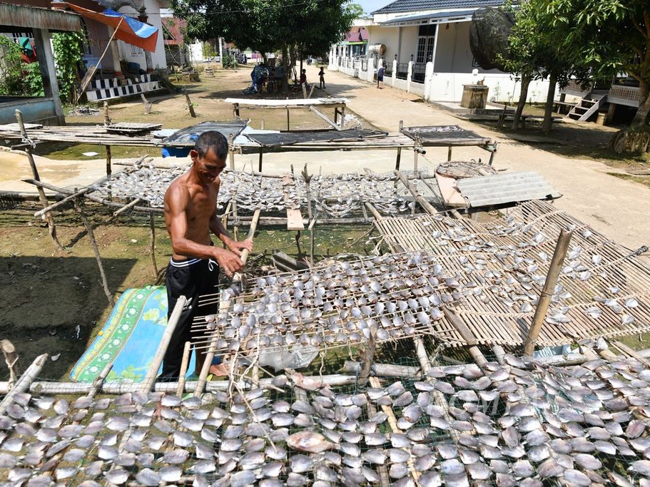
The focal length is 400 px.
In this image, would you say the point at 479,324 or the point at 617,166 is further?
the point at 617,166

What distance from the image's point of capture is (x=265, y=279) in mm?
3745

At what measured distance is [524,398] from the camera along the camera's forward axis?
8.37 feet

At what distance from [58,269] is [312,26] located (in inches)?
741

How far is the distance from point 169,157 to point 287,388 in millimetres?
9802

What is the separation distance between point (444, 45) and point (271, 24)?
38.4 feet

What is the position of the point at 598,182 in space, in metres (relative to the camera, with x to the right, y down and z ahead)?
(7.02, -1.56, 10.55)

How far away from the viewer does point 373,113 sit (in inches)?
745

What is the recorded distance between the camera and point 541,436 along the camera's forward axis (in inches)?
90.9

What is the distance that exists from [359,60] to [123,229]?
3445 cm

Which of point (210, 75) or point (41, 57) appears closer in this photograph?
point (41, 57)

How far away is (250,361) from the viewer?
2.78 meters

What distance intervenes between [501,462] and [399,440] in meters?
0.54

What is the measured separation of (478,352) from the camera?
2974mm

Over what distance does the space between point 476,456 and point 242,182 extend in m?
5.65

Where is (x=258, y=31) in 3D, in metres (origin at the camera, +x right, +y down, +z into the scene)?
(-3.40, -10.81, 20.26)

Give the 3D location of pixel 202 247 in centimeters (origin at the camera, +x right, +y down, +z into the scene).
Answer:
(-104, 3, 334)

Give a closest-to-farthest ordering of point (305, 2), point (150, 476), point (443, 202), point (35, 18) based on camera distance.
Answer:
point (150, 476), point (443, 202), point (35, 18), point (305, 2)

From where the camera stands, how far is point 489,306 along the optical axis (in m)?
3.58

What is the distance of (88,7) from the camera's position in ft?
66.1

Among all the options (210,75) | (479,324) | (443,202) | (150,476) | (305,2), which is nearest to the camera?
(150,476)

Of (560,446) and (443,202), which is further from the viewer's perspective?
(443,202)

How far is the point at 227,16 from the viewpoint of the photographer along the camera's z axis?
67.0 feet
